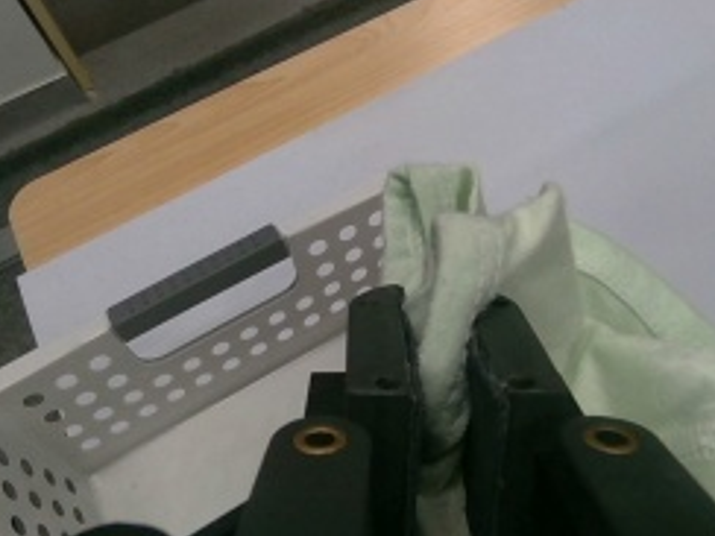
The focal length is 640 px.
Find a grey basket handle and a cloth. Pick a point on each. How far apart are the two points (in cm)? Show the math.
Grey basket handle: pixel (200, 279), depth ≈ 26.0 cm
Cloth: pixel (446, 347), depth ≈ 9.2 cm
Offset across the image ≈ 8.0 cm
Depth offset = 26.0 - 9.2 = 16.8 cm
Total distance = √(offset across the image² + depth offset²) = √(8.0² + 16.8²) = 18.6 cm
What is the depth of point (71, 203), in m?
0.429
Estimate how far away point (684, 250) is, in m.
0.335
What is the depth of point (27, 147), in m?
1.294
